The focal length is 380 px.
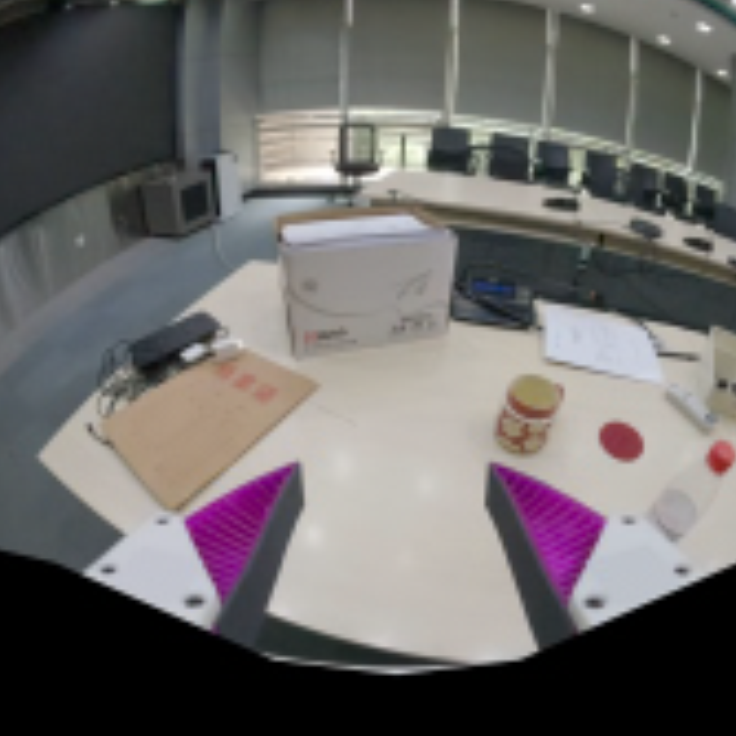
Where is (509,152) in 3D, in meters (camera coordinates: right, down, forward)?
(1.558, -2.393, 3.606)

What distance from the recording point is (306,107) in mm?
4309

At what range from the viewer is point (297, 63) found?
3.90 meters

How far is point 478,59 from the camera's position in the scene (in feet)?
11.89

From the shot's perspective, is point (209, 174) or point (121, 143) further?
point (209, 174)

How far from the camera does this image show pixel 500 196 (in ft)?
6.46

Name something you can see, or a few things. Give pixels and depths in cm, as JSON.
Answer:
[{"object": "white box", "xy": [363, 284], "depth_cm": 66.9}, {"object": "table", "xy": [368, 451], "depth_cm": 55.8}, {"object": "cup", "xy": [531, 407], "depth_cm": 49.3}, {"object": "brown board", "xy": [204, 420], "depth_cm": 58.9}]

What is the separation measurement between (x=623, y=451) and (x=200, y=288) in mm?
2869

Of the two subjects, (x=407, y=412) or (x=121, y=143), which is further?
(x=121, y=143)

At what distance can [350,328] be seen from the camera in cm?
71.9

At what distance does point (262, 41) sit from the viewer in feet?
12.10

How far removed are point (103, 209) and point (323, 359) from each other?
12.096 ft

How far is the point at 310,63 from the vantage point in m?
3.90

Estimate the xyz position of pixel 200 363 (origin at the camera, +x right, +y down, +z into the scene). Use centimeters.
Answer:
(-33.0, -0.2, 70.8)

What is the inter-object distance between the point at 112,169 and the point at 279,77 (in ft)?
9.05

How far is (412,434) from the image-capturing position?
585 mm

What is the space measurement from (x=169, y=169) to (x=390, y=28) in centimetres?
332.8
